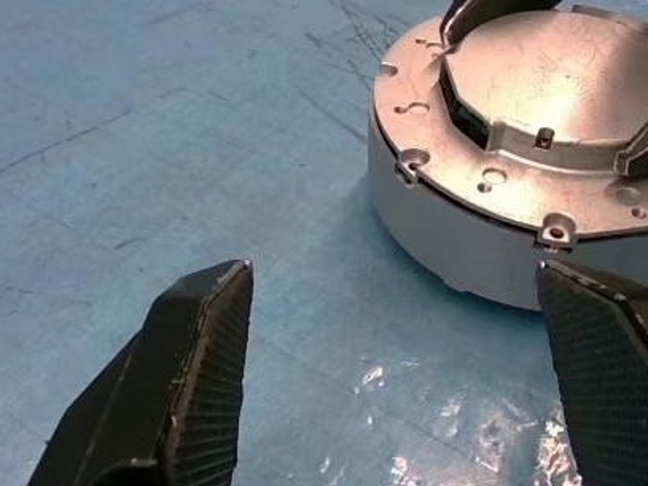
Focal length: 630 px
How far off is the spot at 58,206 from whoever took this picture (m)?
The depth is 0.183 meters.
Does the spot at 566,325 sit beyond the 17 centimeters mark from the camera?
Nope
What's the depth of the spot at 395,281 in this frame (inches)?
Its depth is about 6.3 inches.
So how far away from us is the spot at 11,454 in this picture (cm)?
13.1 centimeters or so.
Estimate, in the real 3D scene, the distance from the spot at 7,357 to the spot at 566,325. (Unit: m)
0.123 meters or so.
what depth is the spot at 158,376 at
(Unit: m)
I'd estimate 0.071 meters.
